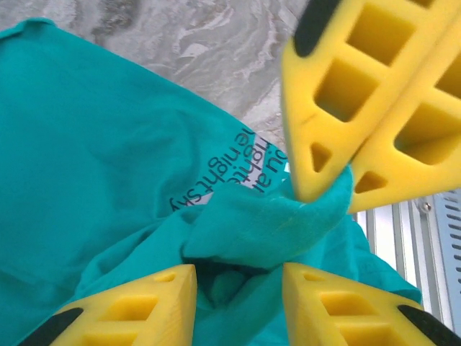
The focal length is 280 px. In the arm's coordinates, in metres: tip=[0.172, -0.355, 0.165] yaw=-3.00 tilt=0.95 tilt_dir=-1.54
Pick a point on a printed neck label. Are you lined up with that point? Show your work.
Printed neck label: at (224, 177)
Where the gripper would land if lowered straight down: (209, 305)
Offset right in the image ≈ 0.010 m
Offset up in the image ≈ 0.113 m
Image right, in the arm's axes = (cos(yaw), sin(yaw)) = (cos(-3.00), sin(-3.00)) = (-0.990, -0.141)
Image up, in the arm's axes = (-sin(yaw), cos(yaw)) = (0.141, -0.990)
Move = offset right × image right + offset up × image up = 0.010 × (-0.990, -0.141) + 0.113 × (0.141, -0.990) = (0.006, -0.113) m
Target = tip + move = (0.172, -0.355) + (0.006, -0.113) = (0.178, -0.468) m
Distance to move = √(0.006² + (-0.113)²) = 0.113 m
Lined up (within 0.02 m)? 0.113 ≥ 0.02, so no
